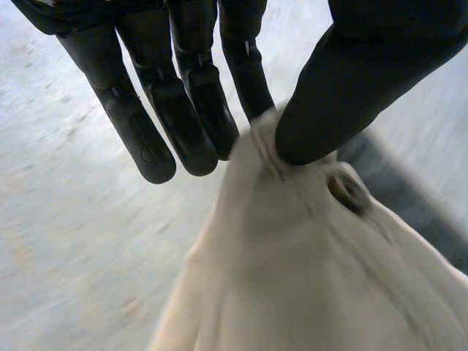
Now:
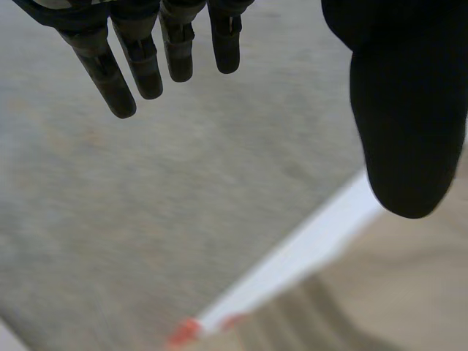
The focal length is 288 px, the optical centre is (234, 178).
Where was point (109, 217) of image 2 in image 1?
out of view
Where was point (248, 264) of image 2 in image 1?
out of view
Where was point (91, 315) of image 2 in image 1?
out of view
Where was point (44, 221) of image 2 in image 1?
out of view
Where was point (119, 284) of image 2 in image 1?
out of view
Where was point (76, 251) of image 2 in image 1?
out of view
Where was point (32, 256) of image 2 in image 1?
out of view
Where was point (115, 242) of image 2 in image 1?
out of view
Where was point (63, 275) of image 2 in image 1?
out of view
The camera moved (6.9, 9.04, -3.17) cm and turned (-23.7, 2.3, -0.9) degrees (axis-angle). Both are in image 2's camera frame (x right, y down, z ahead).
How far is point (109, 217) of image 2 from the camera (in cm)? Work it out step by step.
Match in image 1: out of view, so can't triangulate
Depth ~ 54.9 cm
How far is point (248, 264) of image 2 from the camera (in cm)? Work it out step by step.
Match in image 1: out of view, so can't triangulate
Depth ~ 59.9 cm
